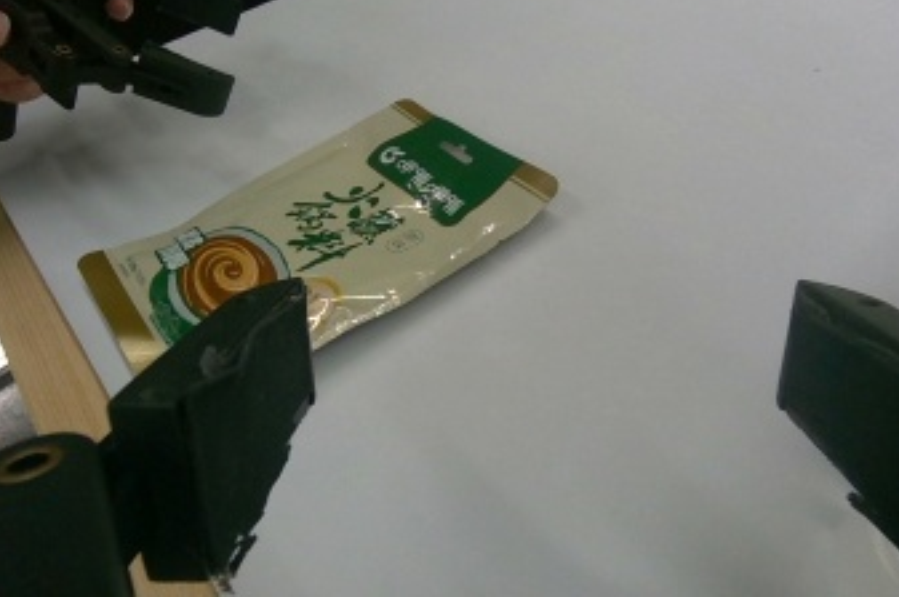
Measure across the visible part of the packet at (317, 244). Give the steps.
True span ≈ 18.5 cm
Endpoints: (118, 343), (506, 152)
Span in the image = sqrt((506 - 118)^2 + (343 - 152)^2) = 432 px
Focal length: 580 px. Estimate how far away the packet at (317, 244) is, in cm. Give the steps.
Distance from the camera = focal length * true span / span in the image = 580 * 18.5 / 432 = 24.8 cm
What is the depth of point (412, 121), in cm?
31.6
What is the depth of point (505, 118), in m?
0.318
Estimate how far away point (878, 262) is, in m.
0.238
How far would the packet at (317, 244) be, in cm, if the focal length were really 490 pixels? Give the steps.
Distance from the camera = focal length * true span / span in the image = 490 * 18.5 / 432 = 21.0 cm
